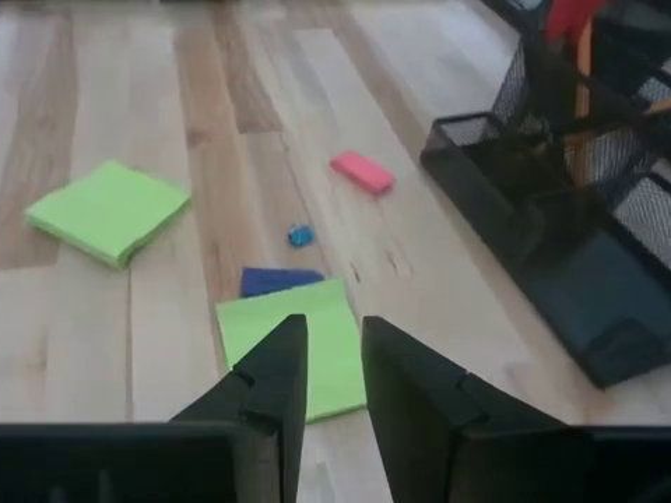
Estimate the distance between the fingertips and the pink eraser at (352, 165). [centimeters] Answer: Estimated at 25.7 cm.
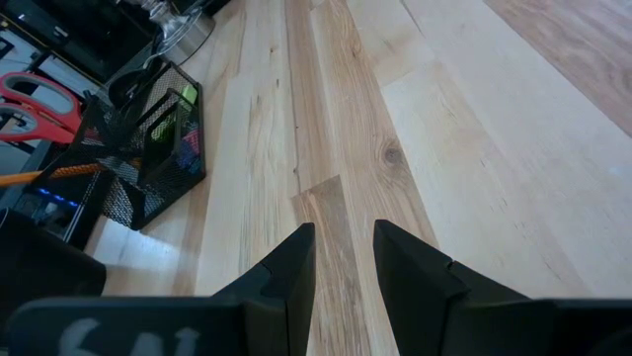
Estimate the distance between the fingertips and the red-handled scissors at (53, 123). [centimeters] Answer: Estimated at 34.7 cm.
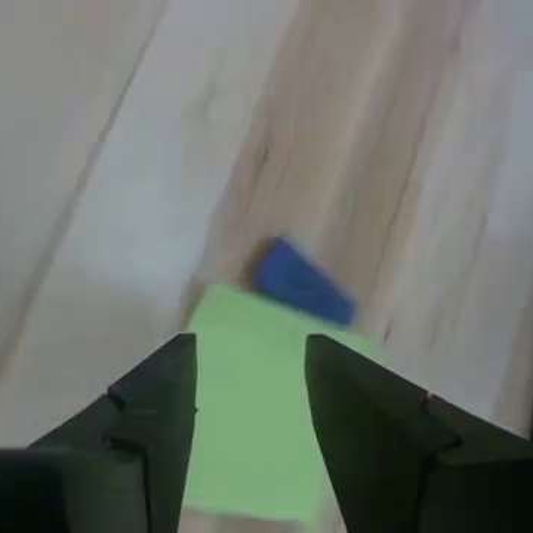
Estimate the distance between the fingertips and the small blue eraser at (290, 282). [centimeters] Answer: Estimated at 6.6 cm.
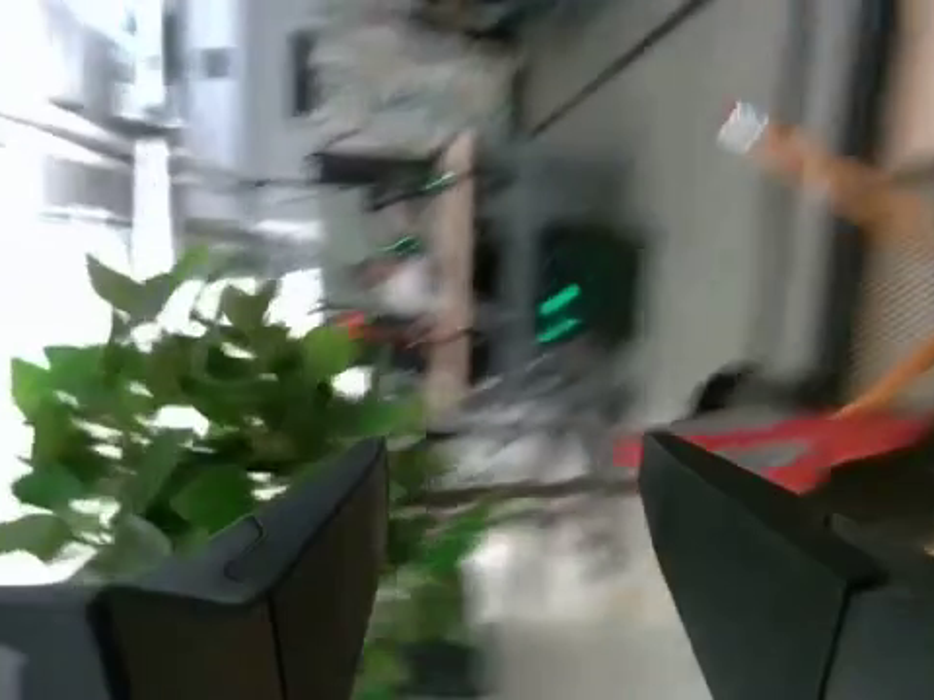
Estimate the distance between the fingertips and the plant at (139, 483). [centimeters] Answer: Estimated at 16.9 cm.
